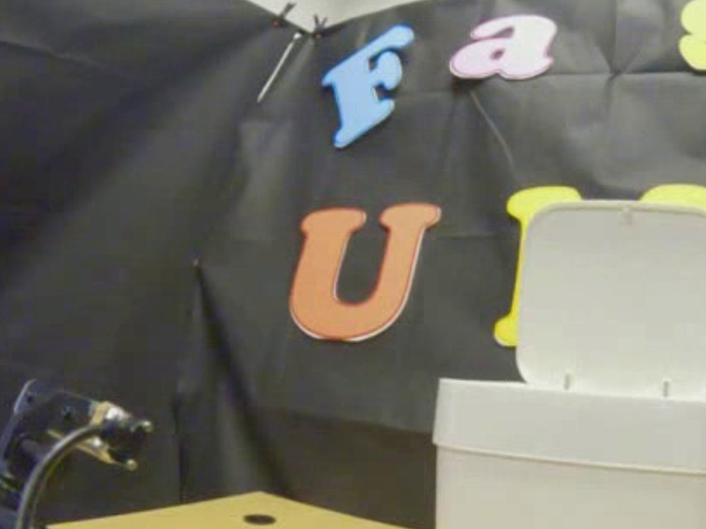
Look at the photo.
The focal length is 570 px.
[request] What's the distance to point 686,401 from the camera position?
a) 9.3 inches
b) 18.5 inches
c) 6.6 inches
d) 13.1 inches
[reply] a
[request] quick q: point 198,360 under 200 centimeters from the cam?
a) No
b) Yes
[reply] b
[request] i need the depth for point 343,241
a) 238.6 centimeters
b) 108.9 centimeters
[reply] b
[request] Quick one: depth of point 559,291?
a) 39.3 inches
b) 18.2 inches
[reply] b
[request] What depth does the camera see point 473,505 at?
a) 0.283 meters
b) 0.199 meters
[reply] a
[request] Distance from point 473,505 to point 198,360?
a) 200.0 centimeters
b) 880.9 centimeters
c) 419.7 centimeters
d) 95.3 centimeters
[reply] d
